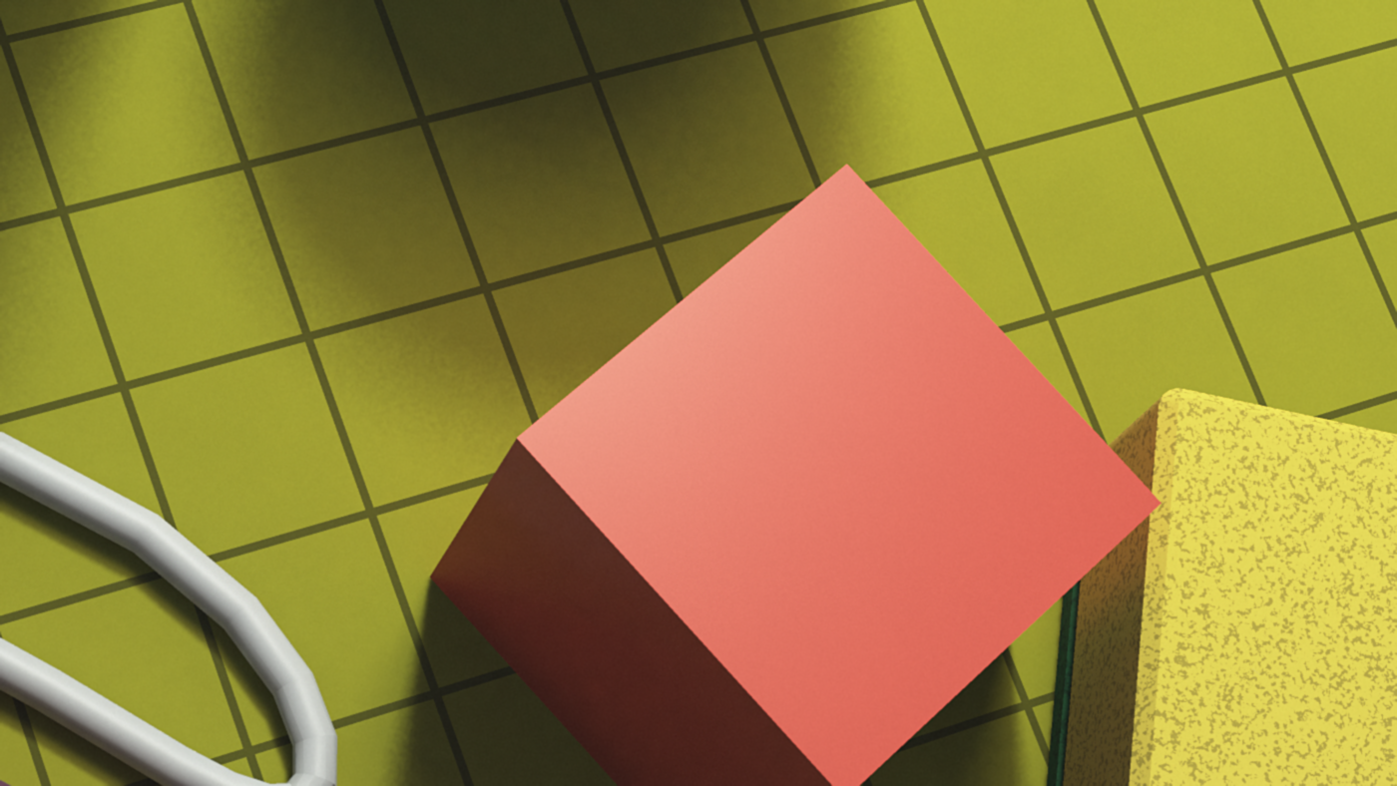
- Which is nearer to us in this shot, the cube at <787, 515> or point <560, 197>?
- the cube at <787, 515>
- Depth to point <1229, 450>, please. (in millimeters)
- 469 mm
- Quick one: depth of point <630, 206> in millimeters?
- 500 mm
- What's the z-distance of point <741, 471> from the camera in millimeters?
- 428 mm
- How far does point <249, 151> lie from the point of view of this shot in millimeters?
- 488 mm
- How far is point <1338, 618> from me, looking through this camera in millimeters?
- 465 mm
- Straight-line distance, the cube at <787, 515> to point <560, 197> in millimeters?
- 87 mm
